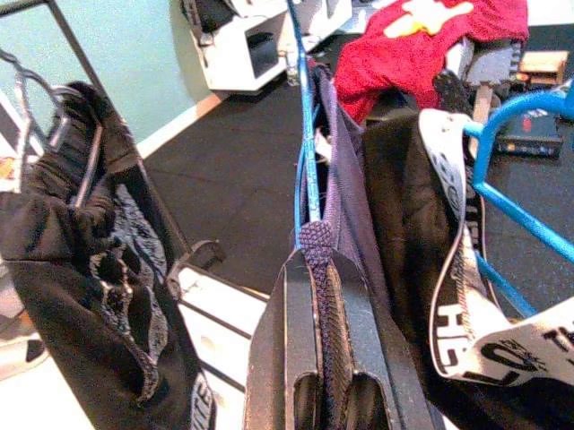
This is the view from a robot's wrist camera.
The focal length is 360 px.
What's the camera's distance to the surface at column 116, row 355 (m)? A rough figure will do. Format: JSON

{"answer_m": 0.31}

What's the camera's distance to the surface at column 98, row 151 (m)? A rough figure will do. Format: JSON

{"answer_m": 0.40}

What's the camera's distance to the surface at column 153, row 384 (m)? A rough figure will do. Format: JSON

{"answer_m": 0.35}

What's the camera's distance to the surface at column 369, row 310 (m)? A rough figure will do. Format: JSON

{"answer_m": 0.08}

What's the camera's distance to the surface at column 477, row 68 (m)? A rough figure will do. Format: JSON

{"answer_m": 1.09}

What's the camera's distance to the surface at column 481, row 35 (m)? A rough figure will do. Format: JSON

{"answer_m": 1.13}

